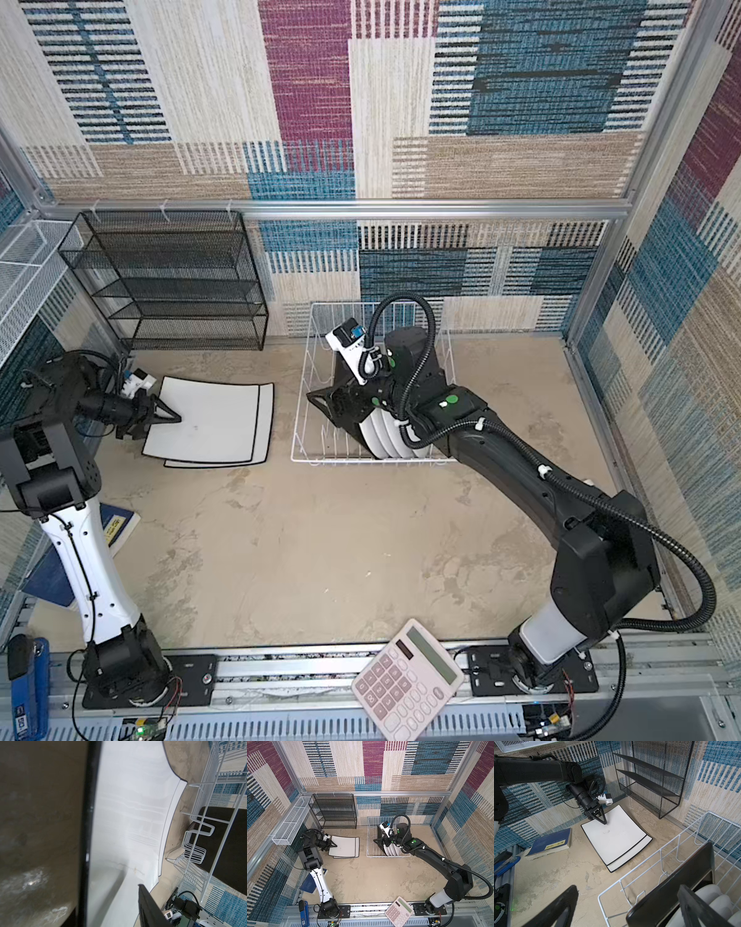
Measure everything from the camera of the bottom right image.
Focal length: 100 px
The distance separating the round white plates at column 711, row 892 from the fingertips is 16.8 cm.
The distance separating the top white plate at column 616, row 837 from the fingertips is 39.3 cm.
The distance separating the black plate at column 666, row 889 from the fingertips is 9.1 cm.
